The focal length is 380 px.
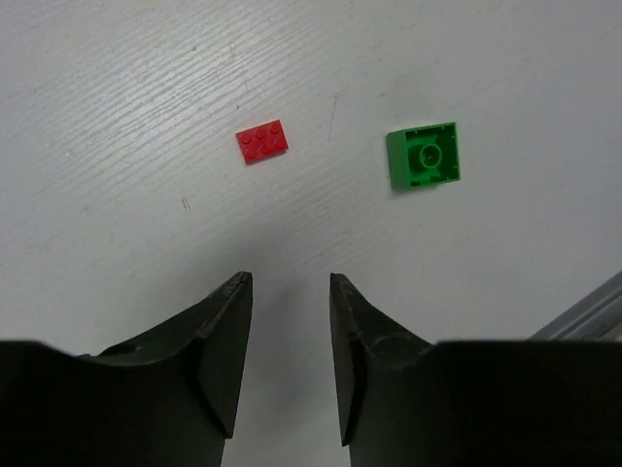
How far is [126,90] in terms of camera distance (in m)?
0.187

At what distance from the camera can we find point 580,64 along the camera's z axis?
241mm

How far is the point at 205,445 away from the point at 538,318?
10.38 inches

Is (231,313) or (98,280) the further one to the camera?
(98,280)

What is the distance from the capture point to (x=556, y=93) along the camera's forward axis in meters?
0.241

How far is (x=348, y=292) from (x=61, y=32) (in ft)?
0.589

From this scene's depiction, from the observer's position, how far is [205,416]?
8.5 centimetres

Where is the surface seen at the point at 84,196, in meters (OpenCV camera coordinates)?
(-0.110, -0.021, 0.190)

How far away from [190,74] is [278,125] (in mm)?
51

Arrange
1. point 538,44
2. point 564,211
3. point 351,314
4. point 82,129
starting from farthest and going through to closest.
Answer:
point 564,211
point 538,44
point 82,129
point 351,314

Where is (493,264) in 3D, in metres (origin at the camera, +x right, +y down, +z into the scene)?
(0.126, 0.018, 0.252)

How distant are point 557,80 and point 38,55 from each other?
0.292 m

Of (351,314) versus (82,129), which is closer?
(351,314)

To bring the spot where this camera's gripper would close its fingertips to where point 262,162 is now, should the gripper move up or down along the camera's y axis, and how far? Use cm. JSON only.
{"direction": "up", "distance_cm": 5.7}

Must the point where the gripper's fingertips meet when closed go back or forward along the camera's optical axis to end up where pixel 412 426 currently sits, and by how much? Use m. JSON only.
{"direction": "back", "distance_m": 0.102}

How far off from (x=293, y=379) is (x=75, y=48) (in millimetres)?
211

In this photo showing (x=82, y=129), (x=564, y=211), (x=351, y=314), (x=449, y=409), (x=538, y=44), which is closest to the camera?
(x=449, y=409)

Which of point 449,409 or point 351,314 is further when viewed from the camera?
point 351,314

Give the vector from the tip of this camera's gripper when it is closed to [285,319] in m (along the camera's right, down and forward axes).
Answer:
(-0.005, 0.032, 0.076)

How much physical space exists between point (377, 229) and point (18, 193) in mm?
189

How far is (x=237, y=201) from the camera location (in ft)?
0.681

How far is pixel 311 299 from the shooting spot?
22.7cm

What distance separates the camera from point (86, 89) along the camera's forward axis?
0.183 m

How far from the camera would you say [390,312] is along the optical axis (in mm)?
240

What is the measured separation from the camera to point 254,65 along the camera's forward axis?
19.8cm

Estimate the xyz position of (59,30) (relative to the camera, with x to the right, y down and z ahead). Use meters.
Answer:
(-0.114, -0.096, 0.176)

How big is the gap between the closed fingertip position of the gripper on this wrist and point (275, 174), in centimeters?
8.0
